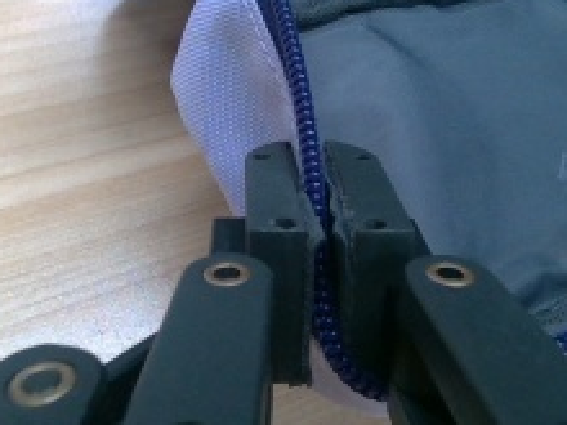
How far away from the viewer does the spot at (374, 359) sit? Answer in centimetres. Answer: I'd estimate 8.4 centimetres.
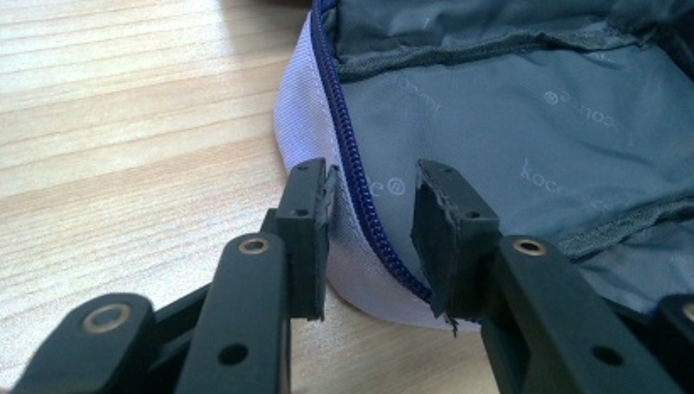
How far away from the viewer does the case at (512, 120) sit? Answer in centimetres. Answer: I'd estimate 15.3 centimetres.
